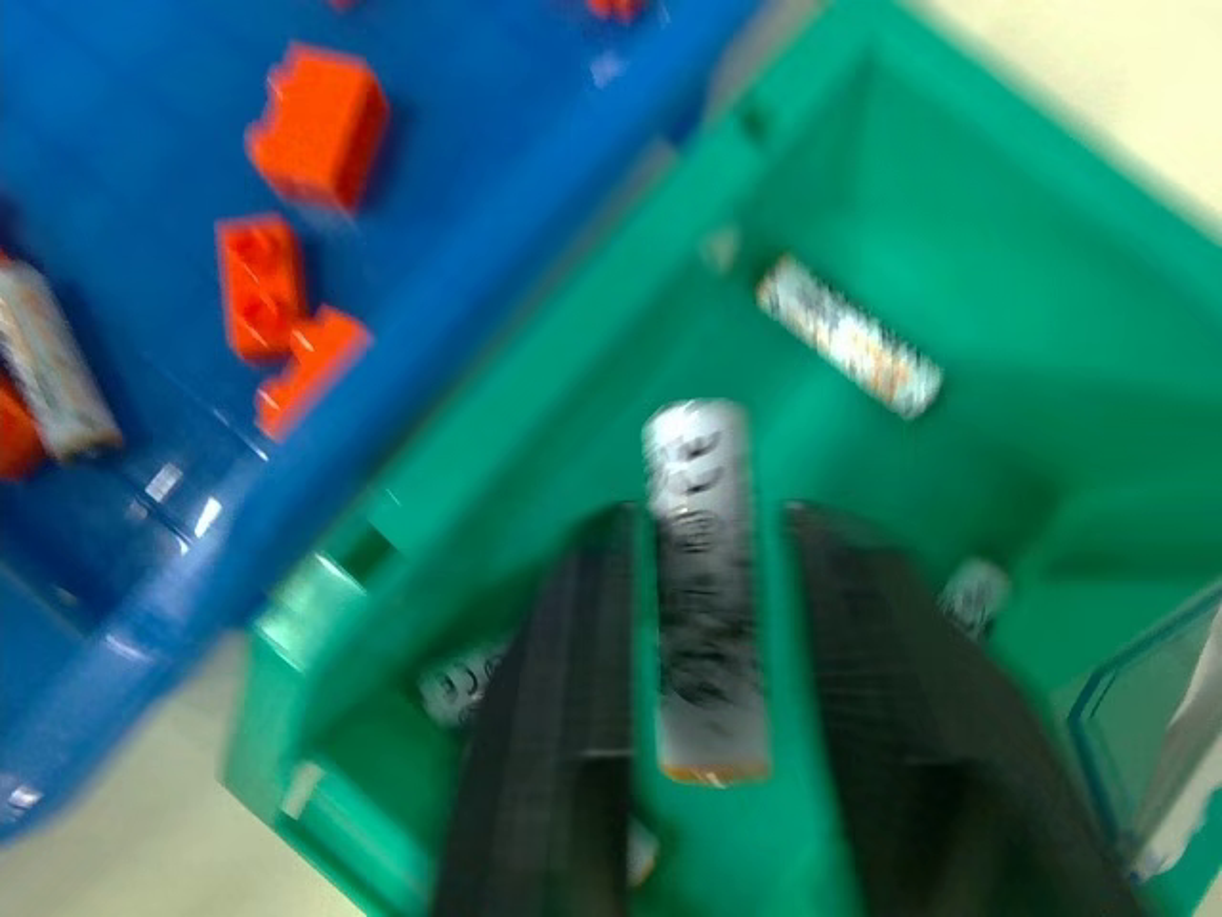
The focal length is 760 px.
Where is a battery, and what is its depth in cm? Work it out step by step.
Location: (697, 575)
Edge pixels: (697, 399), (715, 785)
Span in the image = √((715 - 697)² + (785 - 399)²) = 386 px
Actual span ≈ 5.0 cm
Distance = focal length · actual span / span in the image = 760 · 5.0 / 386 = 9.8 cm
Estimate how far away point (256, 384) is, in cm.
18.6
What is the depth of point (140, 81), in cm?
19.5
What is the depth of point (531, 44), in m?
0.20
